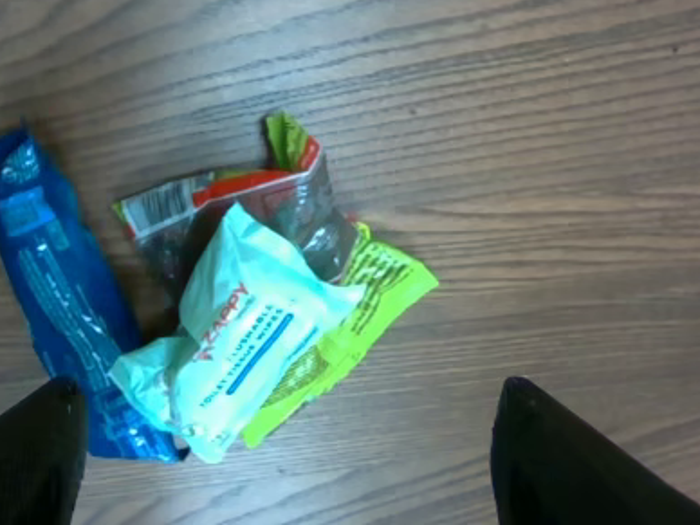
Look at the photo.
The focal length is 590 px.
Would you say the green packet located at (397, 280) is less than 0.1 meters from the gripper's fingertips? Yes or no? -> no
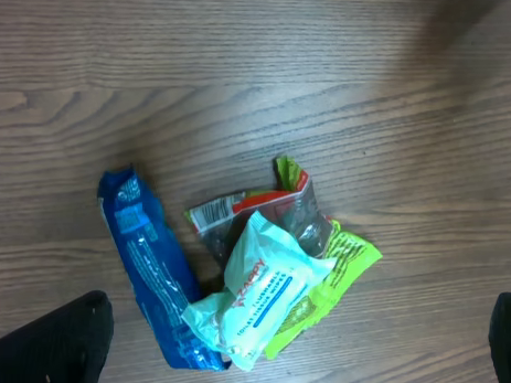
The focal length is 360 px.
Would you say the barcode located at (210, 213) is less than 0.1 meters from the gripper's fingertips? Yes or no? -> no
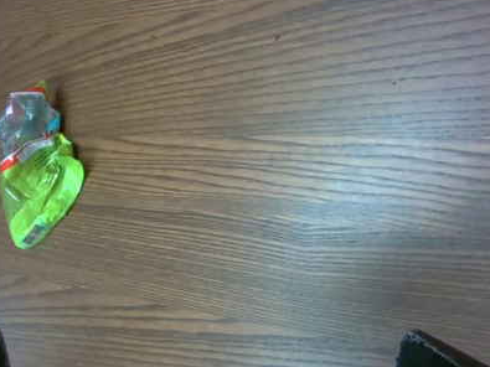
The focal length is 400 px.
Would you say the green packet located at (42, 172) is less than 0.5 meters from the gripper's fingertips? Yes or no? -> yes
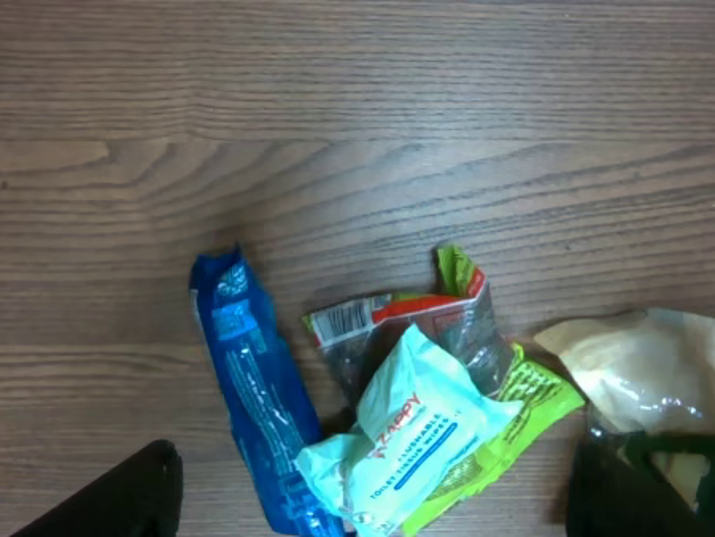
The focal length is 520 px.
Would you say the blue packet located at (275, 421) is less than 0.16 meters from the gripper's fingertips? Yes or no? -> no
